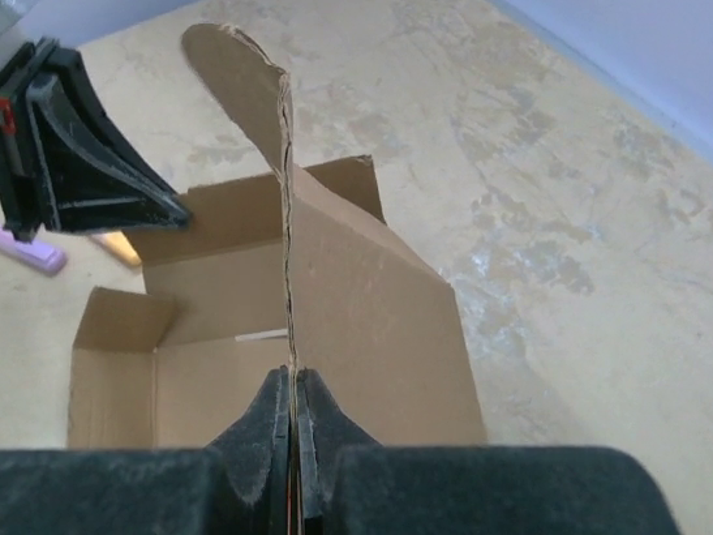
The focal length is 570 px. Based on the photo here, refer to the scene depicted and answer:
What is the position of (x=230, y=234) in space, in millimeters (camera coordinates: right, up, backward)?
(-86, 22, -377)

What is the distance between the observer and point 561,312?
46.3 centimetres

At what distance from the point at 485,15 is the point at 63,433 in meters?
0.64

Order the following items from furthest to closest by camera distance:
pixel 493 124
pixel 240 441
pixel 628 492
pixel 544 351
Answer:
1. pixel 493 124
2. pixel 544 351
3. pixel 240 441
4. pixel 628 492

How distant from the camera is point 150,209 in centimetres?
34.4

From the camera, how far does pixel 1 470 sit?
3.2 centimetres

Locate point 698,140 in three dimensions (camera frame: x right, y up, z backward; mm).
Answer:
(321, 120, -562)

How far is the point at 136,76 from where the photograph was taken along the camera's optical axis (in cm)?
65.3

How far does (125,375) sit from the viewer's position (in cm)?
38.5

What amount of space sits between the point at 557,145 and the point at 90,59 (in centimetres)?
55.8

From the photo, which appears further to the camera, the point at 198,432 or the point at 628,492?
the point at 198,432

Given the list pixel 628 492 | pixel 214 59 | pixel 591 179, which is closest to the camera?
pixel 628 492

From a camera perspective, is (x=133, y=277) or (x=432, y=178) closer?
(x=133, y=277)

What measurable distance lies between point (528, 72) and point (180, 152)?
1.258 feet

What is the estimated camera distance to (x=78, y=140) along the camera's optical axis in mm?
295

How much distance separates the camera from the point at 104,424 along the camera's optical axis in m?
0.36

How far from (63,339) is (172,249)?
0.536 ft

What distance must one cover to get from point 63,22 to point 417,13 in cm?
44.9

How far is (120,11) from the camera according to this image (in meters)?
0.71

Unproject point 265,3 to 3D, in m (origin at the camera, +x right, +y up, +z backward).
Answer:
(-0.120, 0.346, -0.726)

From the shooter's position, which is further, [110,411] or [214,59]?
[110,411]

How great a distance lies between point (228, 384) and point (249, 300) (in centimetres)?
6.1

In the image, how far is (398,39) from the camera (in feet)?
2.19
